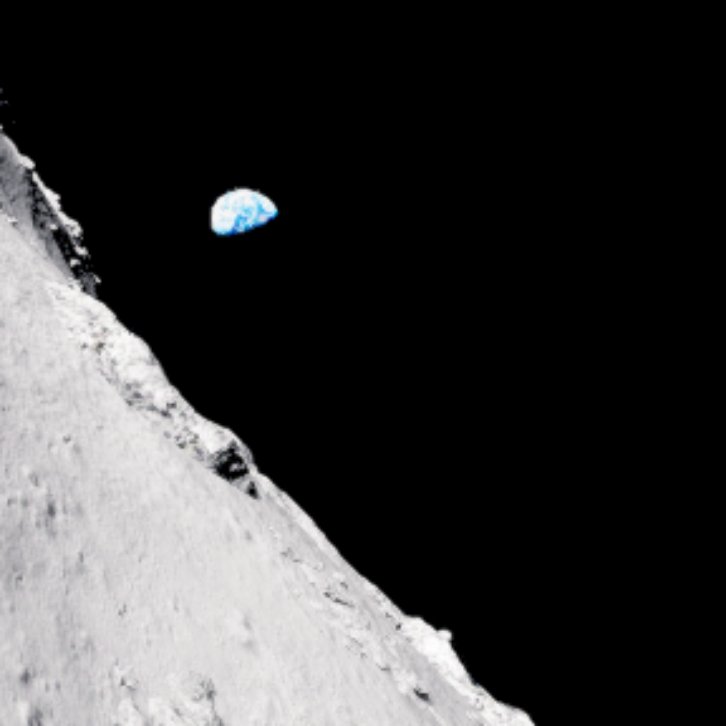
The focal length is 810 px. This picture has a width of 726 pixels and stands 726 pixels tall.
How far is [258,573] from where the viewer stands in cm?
3221

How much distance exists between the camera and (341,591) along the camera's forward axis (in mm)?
37575

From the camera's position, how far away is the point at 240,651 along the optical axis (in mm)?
25392

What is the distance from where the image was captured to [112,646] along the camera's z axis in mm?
19364

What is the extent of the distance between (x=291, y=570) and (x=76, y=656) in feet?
61.0

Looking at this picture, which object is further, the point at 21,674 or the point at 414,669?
the point at 414,669

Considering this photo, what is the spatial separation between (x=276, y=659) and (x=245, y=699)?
147 inches

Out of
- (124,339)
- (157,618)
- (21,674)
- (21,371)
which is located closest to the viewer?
(21,674)

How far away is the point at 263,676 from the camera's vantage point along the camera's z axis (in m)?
25.3

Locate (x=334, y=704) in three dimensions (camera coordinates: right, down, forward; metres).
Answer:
(-1.21, 11.51, 27.87)

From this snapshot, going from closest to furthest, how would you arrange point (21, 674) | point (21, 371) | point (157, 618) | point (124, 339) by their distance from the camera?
point (21, 674), point (157, 618), point (21, 371), point (124, 339)

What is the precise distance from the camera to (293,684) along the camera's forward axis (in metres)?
26.6

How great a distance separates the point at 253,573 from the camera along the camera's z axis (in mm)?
31784

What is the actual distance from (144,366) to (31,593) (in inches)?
803

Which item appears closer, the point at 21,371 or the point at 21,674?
the point at 21,674

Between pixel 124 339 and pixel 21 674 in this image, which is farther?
pixel 124 339

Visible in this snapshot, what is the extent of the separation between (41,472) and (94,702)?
802cm

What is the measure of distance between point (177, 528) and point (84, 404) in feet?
21.8

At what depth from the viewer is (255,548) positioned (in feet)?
113

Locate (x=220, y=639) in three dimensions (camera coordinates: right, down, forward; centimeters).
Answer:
(-458, 854, 2495)

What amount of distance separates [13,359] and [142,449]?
7.54 metres

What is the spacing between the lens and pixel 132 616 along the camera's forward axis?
844 inches

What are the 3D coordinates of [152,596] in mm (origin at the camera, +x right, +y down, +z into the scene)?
(-6320, 6849, 23321)
